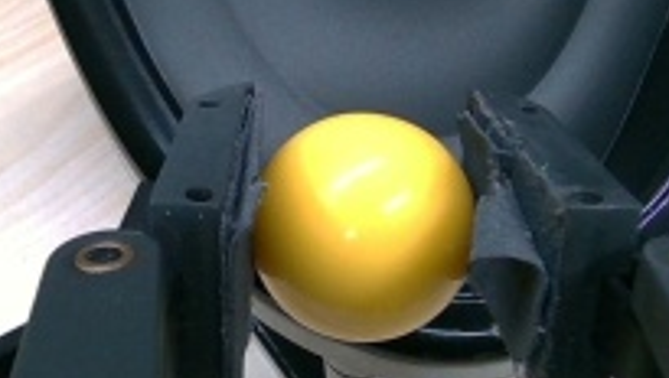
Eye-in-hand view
**Question:** Need the farther of point column 474, row 324 and point column 168, row 184 from the camera.
**Answer:** Point column 474, row 324

**Question:** Need the farther of point column 409, row 164 and point column 155, row 138 from the camera.
**Answer:** Point column 155, row 138

**Question:** Camera distance of the yellow ball located at column 363, row 223 (centimetres)? Roughly is fine. Write numbers in words.
**Answer:** Nine centimetres

**Question:** Does the gap between the lens and point column 647, row 291 exceed 10 centimetres?
**Answer:** No

**Question:** What distance separates point column 184, row 239 from point column 647, row 291 (centimetres)? Roughly is fine. Write numbers in words.
**Answer:** Five centimetres

**Question:** Point column 184, row 239 is less than 4 centimetres from camera, true?
**Answer:** No

